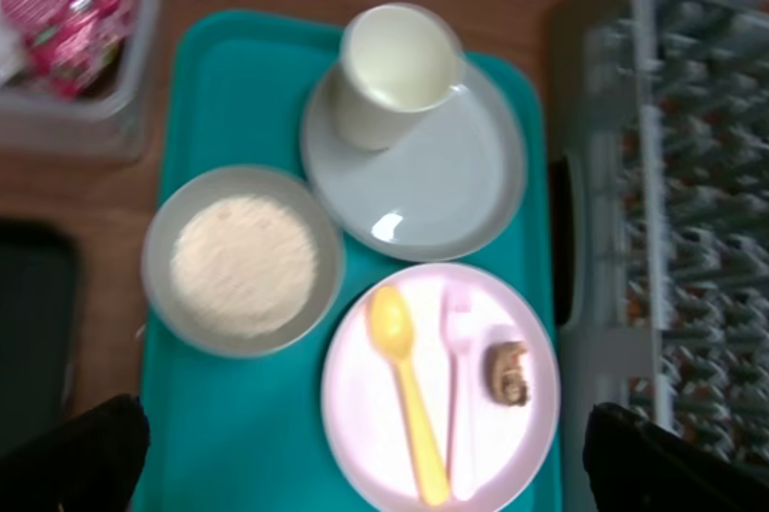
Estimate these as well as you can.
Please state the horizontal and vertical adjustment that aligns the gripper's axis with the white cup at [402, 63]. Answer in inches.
right: 0.9 inches / up: 2.1 inches
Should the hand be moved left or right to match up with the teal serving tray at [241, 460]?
left
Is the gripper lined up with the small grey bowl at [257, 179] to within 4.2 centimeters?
no
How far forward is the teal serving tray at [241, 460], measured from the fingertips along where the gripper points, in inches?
5.8 inches
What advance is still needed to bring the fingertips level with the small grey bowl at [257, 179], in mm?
231 millimeters
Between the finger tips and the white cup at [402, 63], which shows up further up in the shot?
the white cup at [402, 63]
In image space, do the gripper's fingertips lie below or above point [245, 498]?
above
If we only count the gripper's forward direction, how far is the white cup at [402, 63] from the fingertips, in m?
0.261 meters
